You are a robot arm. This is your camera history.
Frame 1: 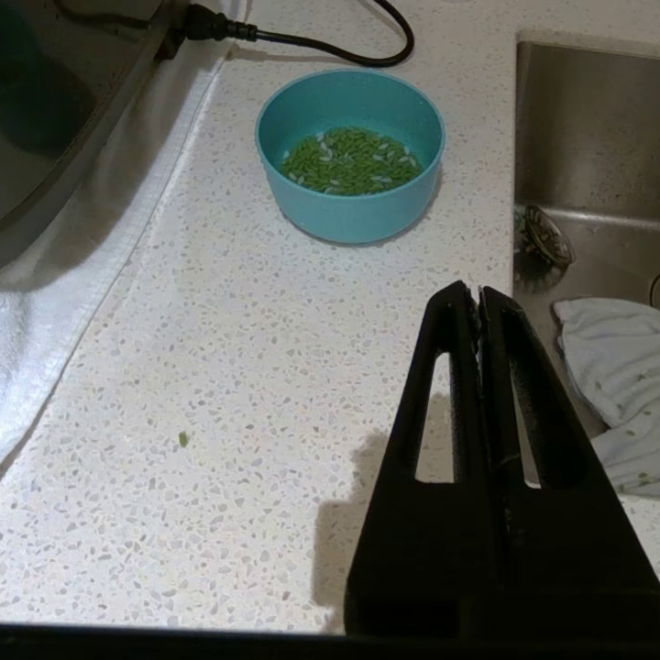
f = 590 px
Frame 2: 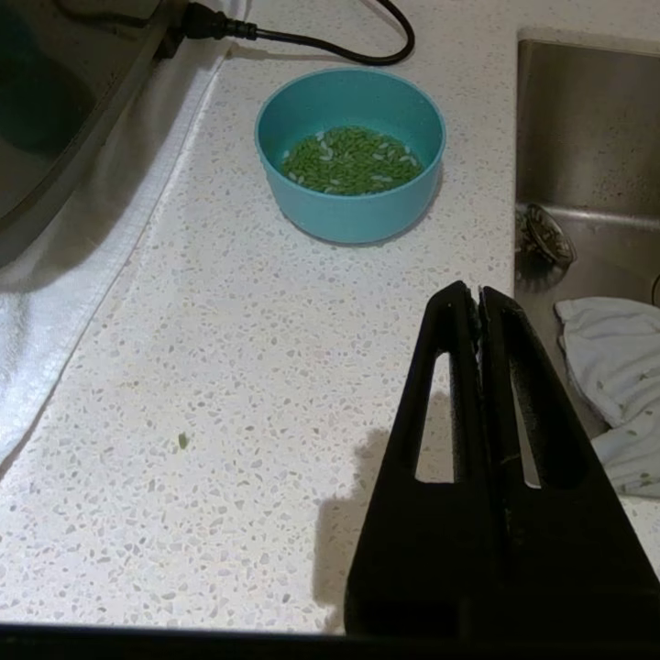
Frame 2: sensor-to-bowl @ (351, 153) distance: 38 centimetres
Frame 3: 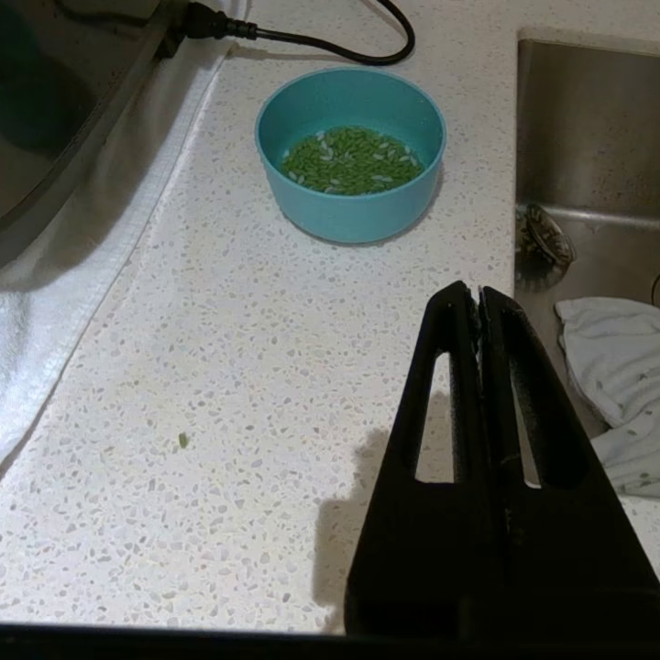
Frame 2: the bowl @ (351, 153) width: 11 centimetres
